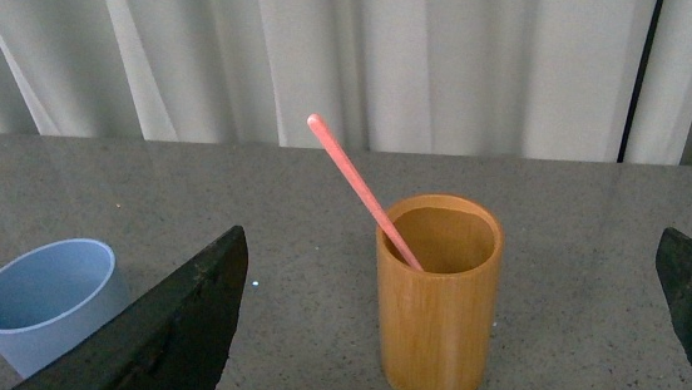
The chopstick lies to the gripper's left.
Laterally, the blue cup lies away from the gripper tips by 26.7 centimetres left.
